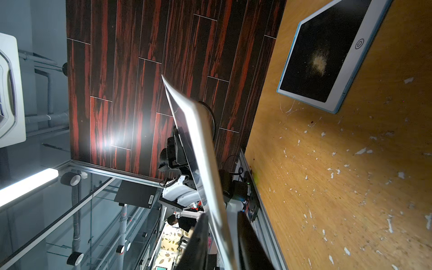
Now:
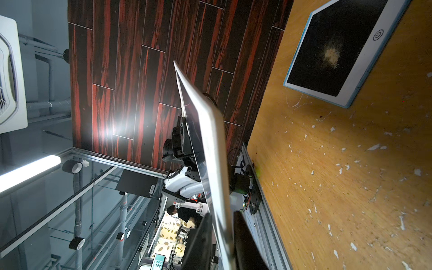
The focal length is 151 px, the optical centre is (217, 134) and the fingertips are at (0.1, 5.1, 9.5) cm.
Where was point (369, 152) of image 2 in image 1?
[357, 156]
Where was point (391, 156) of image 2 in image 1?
[377, 160]
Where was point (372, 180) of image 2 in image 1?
[361, 184]
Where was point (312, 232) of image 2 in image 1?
[308, 238]
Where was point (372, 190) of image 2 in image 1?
[361, 193]
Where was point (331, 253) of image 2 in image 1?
[327, 259]
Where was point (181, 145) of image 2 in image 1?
[175, 155]
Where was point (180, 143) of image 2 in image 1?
[175, 153]
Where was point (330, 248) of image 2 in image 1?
[326, 253]
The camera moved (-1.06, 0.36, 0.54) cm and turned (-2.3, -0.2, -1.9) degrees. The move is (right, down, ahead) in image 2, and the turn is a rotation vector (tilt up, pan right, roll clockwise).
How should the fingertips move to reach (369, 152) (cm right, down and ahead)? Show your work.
Same point in image 1: (357, 156)
Lens distortion: small
Without the rotation = (357, 156) rotated by (2.3, 0.2, 1.9) degrees = (356, 155)
Parallax in x = 356 - 369 = -13 px
Pixels from centre = 356 - 217 = 139 px
Depth = (focal length * move right - pixels from centre * move ahead) / parallax = (151 * (-1.06) - 139 * 0.54) / (-13) = (-160.06 - 75.06) / (-13) = -235.12 / (-13) = 18.1 cm
Right of the camera: about 18.3 cm
Down from the camera: about 2.0 cm
Offset = (right, down, depth) - fingertips = (18.3, 2.0, 18.1) - (0.1, 5.1, 9.5) = (18.2, -3.1, 8.6) cm
Would closing now pinch that exact spot? no
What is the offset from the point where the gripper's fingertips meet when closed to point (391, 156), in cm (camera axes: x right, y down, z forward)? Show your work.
Same point in image 1: (377, 160)
Lens distortion: small
Without the rotation = (377, 160) rotated by (2.3, 0.2, 1.9) degrees = (376, 159)
Parallax in x = 376 - 391 = -15 px
Pixels from centre = 376 - 217 = 159 px
Depth = (focal length * move right - pixels from centre * move ahead) / parallax = (151 * (-1.06) - 159 * 0.54) / (-15) = (-160.06 - 85.86) / (-15) = -245.92 / (-15) = 16.4 cm
Right of the camera = (x - centre x) * depth / focal length = (391 - 217) * 16.4 / 151 = 18.9 cm
Down from the camera = (y - centre y) * depth / focal length = (156 - 134) * 16.4 / 151 = 2.4 cm
Offset = (right, down, depth) - fingertips = (18.9, 2.4, 16.4) - (0.1, 5.1, 9.5) = (18.8, -2.7, 6.9) cm
Would closing now pinch that exact spot? no
